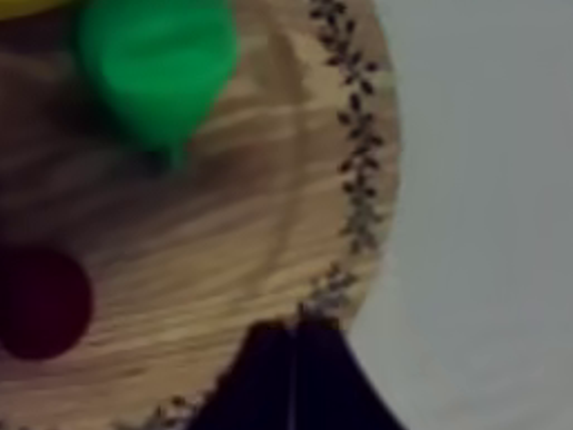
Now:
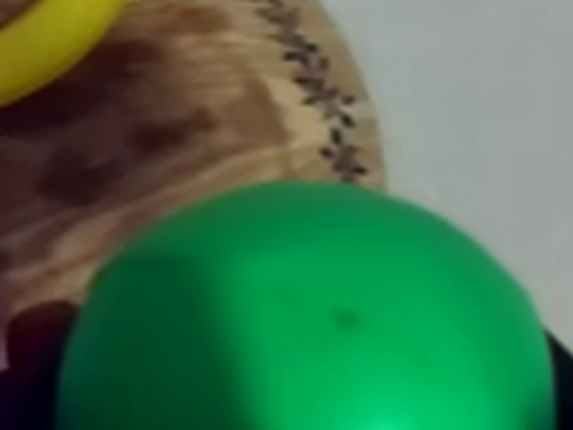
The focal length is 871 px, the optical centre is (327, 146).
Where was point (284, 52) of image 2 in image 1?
[312, 8]
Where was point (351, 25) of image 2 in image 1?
out of view
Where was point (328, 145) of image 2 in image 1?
[346, 111]
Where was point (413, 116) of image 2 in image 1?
[432, 95]
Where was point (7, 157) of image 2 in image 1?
[14, 75]
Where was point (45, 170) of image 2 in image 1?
[51, 94]
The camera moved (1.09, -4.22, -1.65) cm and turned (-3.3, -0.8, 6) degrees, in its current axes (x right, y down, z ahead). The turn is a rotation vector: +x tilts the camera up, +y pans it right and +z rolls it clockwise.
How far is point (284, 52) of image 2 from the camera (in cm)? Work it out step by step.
Match in image 1: (312, 8)
Lens distortion: small
Corrected for the turn = (312, 8) rotated by (3.3, 0.8, -6) degrees = (307, -42)
Disparity in y = -42 - 52 = -94 px
Pixels from centre = -42 - 146 = -188 px
Depth = (focal length * move down - pixels from centre * move ahead) / disparity = (871 * (-4.22) - (-188) * (-1.65)) / (-94) = (-3675.62 - 310.2) / (-94) = -3985.82 / (-94) = 42.4 cm
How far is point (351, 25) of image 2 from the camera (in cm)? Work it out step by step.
Match in image 1: out of view, so can't triangulate
Depth by eye ≈ 44.4 cm
